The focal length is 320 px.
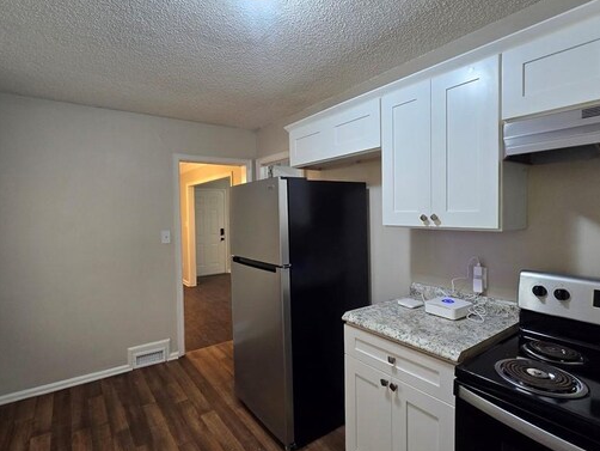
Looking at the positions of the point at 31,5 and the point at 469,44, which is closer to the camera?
the point at 31,5

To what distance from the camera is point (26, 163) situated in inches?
97.8

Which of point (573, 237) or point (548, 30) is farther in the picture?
point (573, 237)

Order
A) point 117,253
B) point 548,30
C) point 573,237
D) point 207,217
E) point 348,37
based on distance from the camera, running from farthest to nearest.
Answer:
point 207,217, point 117,253, point 348,37, point 573,237, point 548,30

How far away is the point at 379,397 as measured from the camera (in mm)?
1573

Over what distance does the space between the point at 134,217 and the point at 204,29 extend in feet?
6.40

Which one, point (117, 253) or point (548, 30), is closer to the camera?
point (548, 30)

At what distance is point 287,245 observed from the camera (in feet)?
6.34

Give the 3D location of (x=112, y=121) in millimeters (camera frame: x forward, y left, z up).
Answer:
(2846, 1733, 960)

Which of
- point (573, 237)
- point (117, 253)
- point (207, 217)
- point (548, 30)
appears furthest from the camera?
point (207, 217)

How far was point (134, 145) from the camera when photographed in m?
2.95

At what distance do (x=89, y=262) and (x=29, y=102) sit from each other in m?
1.40

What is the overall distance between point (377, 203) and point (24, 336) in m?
3.00

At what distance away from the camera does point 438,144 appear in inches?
63.3

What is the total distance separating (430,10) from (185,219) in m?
5.98

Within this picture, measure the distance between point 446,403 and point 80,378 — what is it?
9.69 ft

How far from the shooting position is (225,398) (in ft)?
8.25

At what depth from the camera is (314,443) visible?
2.05 metres

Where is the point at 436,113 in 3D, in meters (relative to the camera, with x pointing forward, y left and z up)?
(1.60, -0.66, 0.55)

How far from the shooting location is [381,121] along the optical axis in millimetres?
1857

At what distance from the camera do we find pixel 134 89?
7.89 ft

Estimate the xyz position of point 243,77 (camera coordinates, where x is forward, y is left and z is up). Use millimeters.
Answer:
(2263, 415, 1062)

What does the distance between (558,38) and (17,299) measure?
12.1 feet
